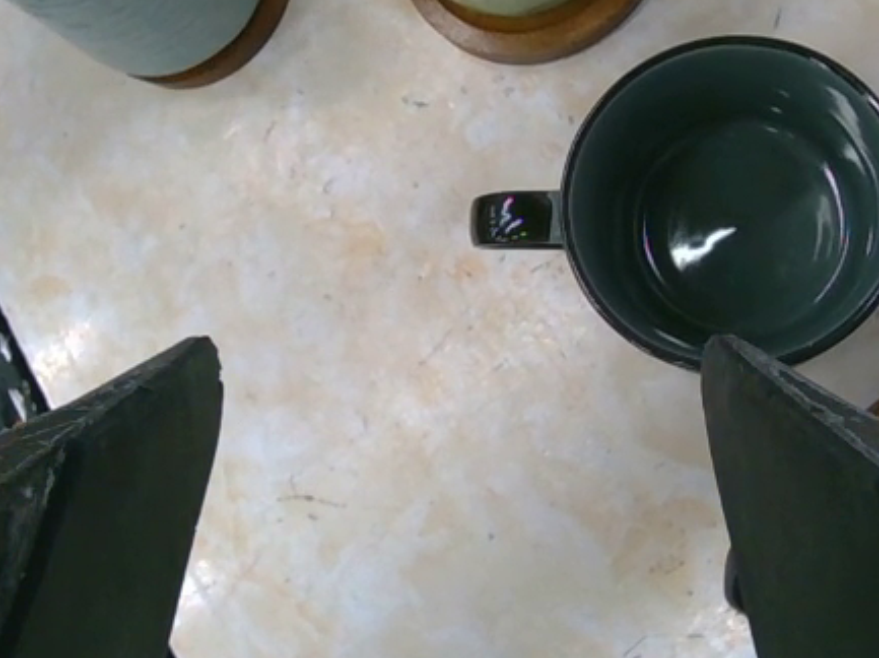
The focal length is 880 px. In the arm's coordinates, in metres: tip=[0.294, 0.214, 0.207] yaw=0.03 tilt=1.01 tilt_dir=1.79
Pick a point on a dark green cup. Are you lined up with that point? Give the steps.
Dark green cup: pixel (725, 216)
Going straight down, the gripper lands at: (617, 344)
Gap right in the picture ≈ 0.041 m
Gap up in the picture ≈ 0.045 m
Picture right, in the arm's axes = (cos(yaw), sin(yaw)) = (cos(0.03), sin(0.03)) = (1.000, 0.030)
Picture up, in the arm's axes = (-sin(yaw), cos(yaw)) = (-0.030, 1.000)
Move = gap right · picture right + gap up · picture up = 0.041 · (1.000, 0.030) + 0.045 · (-0.030, 1.000) = (0.040, 0.046) m
New position = tip + move = (0.294, 0.214) + (0.040, 0.046) = (0.334, 0.260) m
Distance to move = √(0.040² + 0.046²) = 0.061 m
Lined up (within 0.02 m)? 0.061 ≥ 0.02, so no
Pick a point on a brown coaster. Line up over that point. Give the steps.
Brown coaster: pixel (545, 35)
Going straight down, the gripper lands at: (617, 344)
Gap right in the picture ≈ -0.023 m
Gap up in the picture ≈ 0.119 m
Picture right, in the arm's axes = (cos(yaw), sin(yaw)) = (cos(0.03), sin(0.03)) = (1.000, 0.030)
Picture up, in the arm's axes = (-sin(yaw), cos(yaw)) = (-0.030, 1.000)
Move = gap right · picture right + gap up · picture up = -0.023 · (1.000, 0.030) + 0.119 · (-0.030, 1.000) = (-0.027, 0.118) m
New position = tip + move = (0.294, 0.214) + (-0.027, 0.118) = (0.267, 0.332) m
Distance to move = √((-0.027)² + 0.118²) = 0.121 m
Already lined up (within 0.02 m)? 0.121 ≥ 0.02, so no
